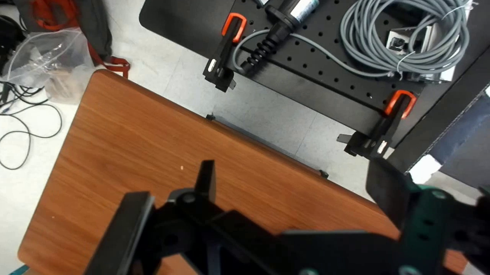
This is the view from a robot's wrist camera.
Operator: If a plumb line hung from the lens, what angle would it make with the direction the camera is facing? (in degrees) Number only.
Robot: 7
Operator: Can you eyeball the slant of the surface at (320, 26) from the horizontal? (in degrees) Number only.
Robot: 4
